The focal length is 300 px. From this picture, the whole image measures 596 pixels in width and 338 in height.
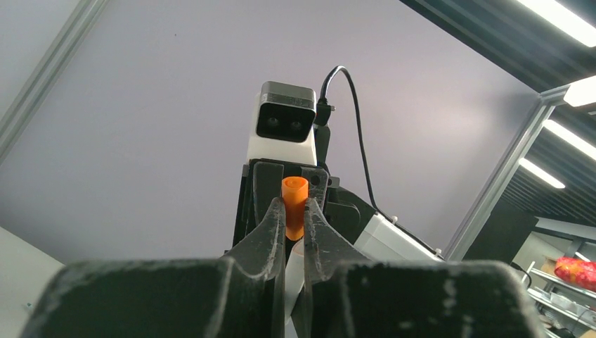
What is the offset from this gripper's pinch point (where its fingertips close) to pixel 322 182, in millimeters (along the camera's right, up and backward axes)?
(19, 9, -80)

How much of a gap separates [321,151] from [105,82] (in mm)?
632

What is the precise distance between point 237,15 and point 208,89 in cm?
19.0

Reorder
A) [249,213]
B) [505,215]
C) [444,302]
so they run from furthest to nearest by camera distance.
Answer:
[505,215] → [249,213] → [444,302]

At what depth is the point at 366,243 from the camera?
357mm

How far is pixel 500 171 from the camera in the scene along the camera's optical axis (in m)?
0.749

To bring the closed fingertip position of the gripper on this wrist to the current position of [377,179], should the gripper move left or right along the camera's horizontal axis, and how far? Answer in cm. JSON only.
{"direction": "right", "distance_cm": 19.2}

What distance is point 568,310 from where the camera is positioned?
11.263 ft

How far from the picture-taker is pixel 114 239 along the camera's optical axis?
69.9cm

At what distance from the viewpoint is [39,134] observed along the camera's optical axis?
689 millimetres

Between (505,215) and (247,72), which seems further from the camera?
(505,215)

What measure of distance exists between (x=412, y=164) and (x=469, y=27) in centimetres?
203.8

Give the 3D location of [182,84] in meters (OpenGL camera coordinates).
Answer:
(-0.276, 0.202, -0.709)

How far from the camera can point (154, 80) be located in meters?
0.705

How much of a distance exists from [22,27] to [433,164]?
0.939m

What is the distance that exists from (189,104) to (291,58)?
26.6 centimetres

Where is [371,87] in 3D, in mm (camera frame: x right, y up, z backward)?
(176, 201, -737)

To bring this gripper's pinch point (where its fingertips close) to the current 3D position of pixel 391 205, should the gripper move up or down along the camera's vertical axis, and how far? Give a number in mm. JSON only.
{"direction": "down", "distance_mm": 70}

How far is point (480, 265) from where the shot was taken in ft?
0.114

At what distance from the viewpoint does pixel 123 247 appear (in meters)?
0.701

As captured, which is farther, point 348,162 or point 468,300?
point 348,162

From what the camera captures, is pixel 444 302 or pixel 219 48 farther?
pixel 219 48

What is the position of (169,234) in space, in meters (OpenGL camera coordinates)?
(-0.306, -0.150, -0.708)

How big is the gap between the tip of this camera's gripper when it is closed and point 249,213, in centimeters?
8.8

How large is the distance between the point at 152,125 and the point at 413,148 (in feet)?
2.066

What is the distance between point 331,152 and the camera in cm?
72.9

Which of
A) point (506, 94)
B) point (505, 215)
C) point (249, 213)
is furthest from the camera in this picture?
point (505, 215)
